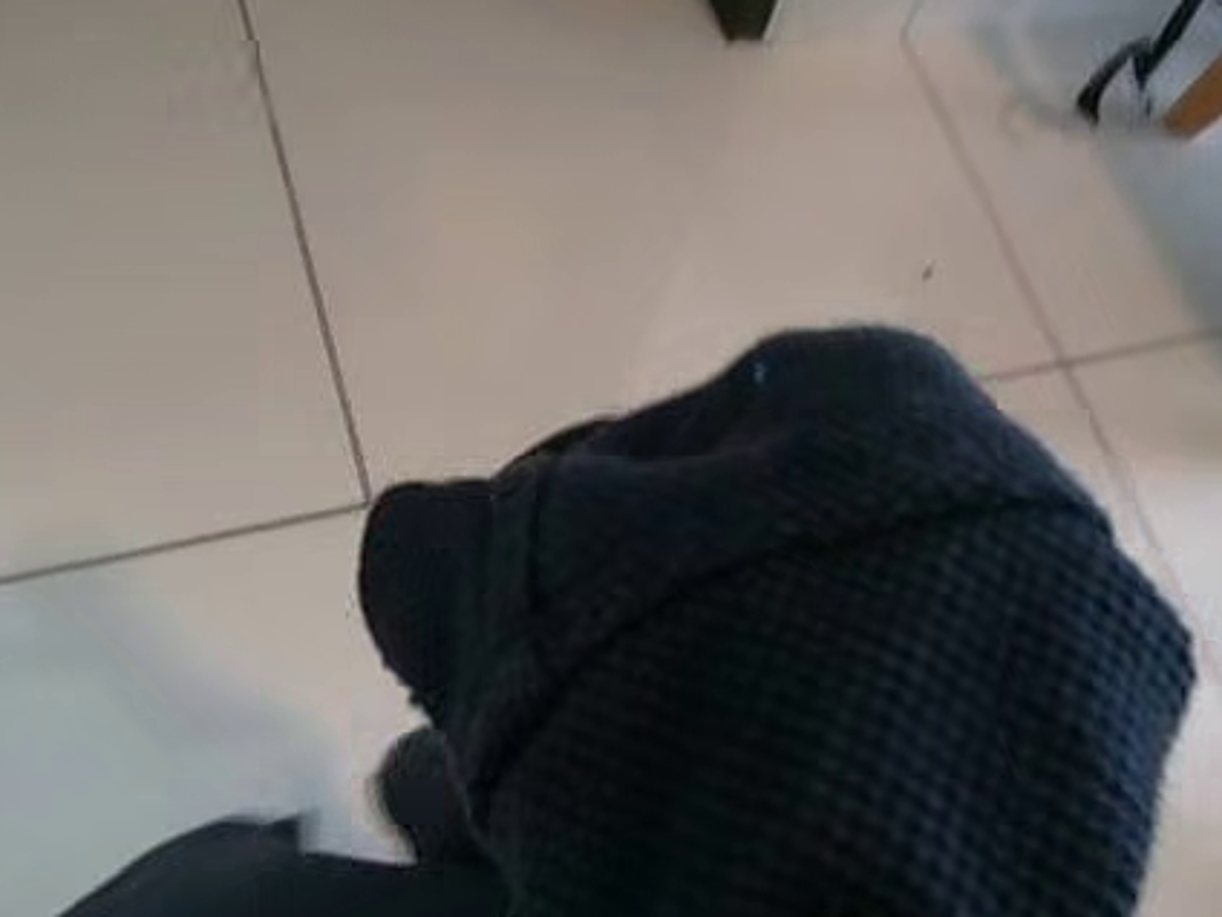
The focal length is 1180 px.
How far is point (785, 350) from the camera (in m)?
0.085
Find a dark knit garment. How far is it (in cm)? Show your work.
Pixel: (805, 684)
Endpoints: (513, 907), (1190, 684)
Span in pixels = sqrt((1190 - 513)^2 + (907 - 684)^2) = 713 px
Real span ≈ 4.1 cm
Depth = focal length * real span / span in pixels = 1180 * 4.1 / 713 = 6.8 cm
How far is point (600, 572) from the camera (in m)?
0.070
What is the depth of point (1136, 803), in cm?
6.4
